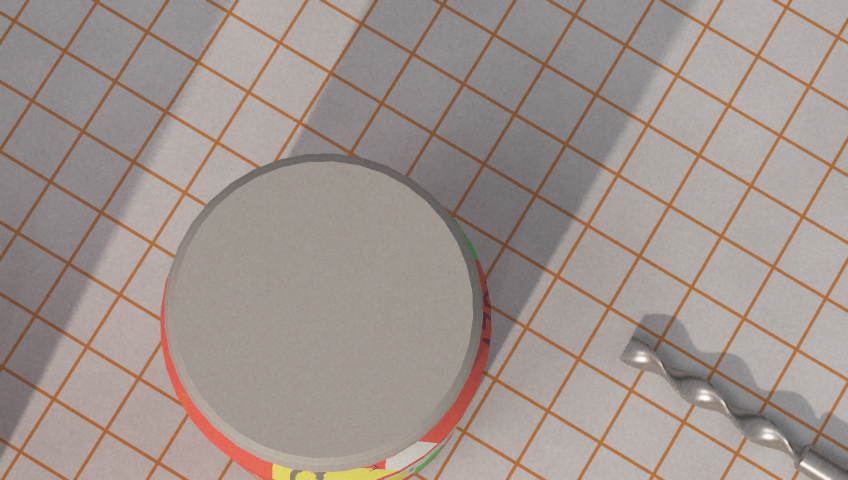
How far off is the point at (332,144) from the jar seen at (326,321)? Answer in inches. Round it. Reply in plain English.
Close to 5 inches.
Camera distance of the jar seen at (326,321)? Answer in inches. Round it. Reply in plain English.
I'd estimate 15 inches.
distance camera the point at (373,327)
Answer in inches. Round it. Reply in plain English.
I'd say 15 inches.
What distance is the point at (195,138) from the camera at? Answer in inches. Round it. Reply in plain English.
Approximately 19 inches.
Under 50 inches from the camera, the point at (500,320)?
Yes
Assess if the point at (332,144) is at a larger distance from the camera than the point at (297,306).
Yes
